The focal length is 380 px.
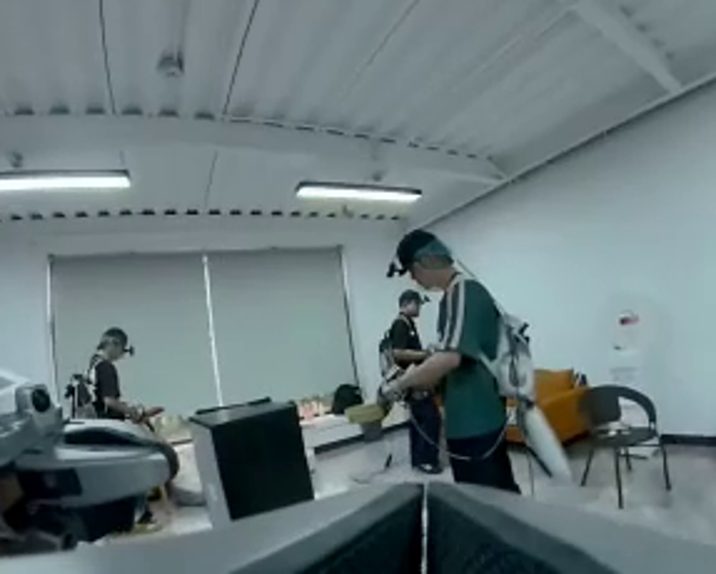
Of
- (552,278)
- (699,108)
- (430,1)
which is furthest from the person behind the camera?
(552,278)

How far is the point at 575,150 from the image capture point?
9.673 feet

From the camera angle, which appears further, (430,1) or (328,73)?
(328,73)

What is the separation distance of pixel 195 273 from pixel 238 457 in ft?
11.18

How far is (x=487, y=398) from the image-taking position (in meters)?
1.29

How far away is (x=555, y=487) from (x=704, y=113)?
297.9cm

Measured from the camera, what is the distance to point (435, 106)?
2.55 meters

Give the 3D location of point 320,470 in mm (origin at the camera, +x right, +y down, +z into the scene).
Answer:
(-425, 1874, 3660)

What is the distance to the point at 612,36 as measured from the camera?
1.53m

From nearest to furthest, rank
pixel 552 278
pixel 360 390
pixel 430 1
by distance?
pixel 430 1
pixel 552 278
pixel 360 390

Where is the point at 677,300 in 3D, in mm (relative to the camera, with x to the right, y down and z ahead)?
(2374, 88, 2202)

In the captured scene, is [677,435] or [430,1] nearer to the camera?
[430,1]

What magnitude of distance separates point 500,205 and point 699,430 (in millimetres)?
2849

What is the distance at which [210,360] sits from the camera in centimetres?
415.9

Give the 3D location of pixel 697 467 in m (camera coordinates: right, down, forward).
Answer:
(2.205, 1.217, 1.717)

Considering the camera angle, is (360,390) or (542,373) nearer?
(542,373)

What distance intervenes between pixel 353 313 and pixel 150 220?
2.57m

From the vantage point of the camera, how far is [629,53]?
1.65 meters

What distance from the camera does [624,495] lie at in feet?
5.85

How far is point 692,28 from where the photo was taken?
1521 mm

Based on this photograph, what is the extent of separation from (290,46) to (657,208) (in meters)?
2.80

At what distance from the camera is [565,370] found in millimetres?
2960

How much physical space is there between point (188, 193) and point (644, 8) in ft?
12.80
